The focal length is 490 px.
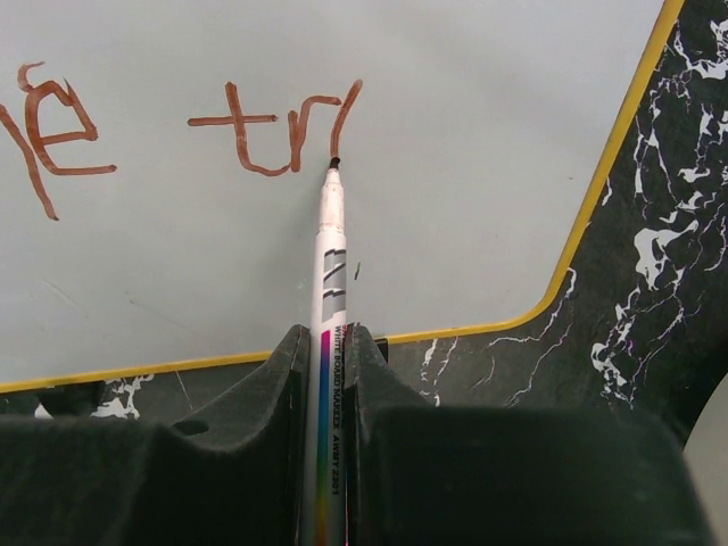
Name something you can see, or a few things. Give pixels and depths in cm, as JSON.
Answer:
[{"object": "marker", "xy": [330, 256], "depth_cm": 15.0}]

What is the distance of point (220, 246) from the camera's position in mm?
196

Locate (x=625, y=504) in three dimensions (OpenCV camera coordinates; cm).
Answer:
(1.6, 1.4, 3.0)

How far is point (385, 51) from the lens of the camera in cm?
15.2

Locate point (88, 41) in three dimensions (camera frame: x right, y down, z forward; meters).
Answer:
(-0.077, -0.065, 0.136)

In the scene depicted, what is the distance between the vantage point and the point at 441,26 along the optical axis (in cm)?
15.0

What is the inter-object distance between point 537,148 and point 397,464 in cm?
17.4

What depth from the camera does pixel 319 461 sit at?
109 mm

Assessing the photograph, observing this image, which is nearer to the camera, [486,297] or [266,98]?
[266,98]

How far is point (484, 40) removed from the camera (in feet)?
0.508

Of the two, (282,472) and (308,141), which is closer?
(282,472)

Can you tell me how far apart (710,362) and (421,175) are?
0.838 ft

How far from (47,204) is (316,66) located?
0.348 feet

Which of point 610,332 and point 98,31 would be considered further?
point 610,332

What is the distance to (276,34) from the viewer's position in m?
0.144

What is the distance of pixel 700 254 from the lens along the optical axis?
0.323 m

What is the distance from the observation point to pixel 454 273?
230mm

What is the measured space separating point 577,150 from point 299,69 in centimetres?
11.0
